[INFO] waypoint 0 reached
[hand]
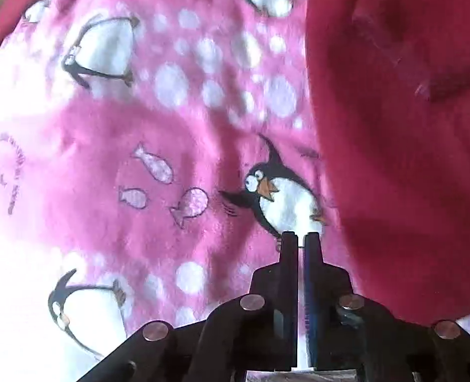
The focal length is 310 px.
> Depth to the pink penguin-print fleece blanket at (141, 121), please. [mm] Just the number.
148
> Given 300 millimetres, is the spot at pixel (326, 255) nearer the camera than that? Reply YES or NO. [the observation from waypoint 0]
YES
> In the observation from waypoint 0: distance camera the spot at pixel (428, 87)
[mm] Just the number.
149
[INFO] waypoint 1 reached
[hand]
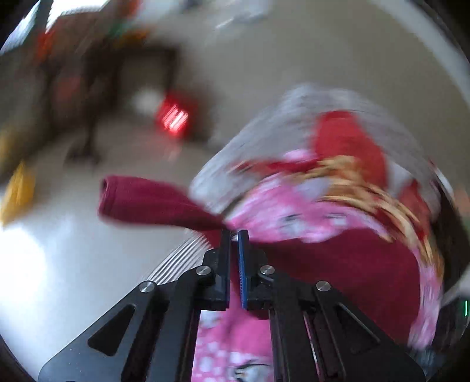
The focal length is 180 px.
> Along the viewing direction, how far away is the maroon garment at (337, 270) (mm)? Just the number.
249
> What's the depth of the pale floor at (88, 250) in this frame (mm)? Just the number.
649
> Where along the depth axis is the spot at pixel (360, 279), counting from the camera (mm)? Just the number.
241
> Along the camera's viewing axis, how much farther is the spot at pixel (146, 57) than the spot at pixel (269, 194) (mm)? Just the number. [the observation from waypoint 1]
484
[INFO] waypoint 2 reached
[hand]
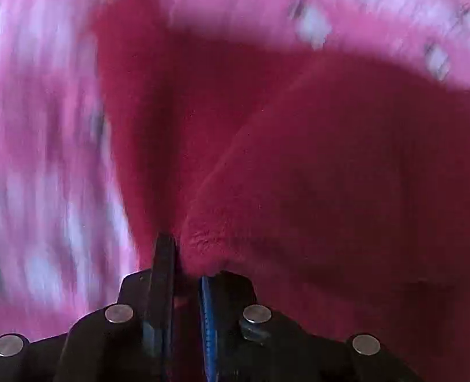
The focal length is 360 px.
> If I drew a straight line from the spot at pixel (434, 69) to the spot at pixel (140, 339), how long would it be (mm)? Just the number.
438
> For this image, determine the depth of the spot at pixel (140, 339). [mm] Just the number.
76
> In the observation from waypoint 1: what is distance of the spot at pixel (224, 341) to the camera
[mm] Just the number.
180
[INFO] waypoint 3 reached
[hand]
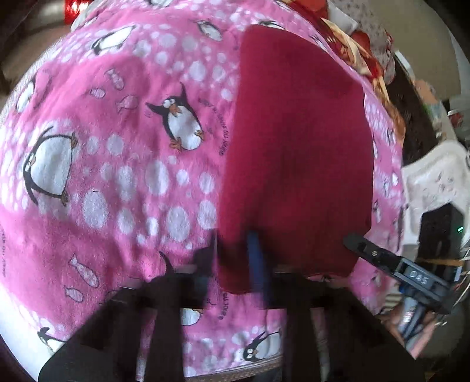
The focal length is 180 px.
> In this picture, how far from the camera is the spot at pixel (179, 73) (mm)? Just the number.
132
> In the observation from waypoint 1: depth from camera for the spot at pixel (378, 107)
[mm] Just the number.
687
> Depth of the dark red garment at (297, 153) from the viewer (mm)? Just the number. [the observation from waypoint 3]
156
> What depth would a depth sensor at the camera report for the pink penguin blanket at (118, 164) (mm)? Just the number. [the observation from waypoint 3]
102
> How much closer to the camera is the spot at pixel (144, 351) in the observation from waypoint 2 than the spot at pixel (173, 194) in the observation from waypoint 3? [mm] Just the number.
52
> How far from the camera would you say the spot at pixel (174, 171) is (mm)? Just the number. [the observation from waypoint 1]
1181
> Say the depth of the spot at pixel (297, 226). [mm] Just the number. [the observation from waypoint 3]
146
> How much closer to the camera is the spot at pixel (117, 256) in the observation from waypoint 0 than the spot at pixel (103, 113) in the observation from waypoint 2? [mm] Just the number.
65
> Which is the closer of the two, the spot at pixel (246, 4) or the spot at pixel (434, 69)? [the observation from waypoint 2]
spot at pixel (246, 4)
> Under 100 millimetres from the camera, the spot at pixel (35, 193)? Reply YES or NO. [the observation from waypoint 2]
NO
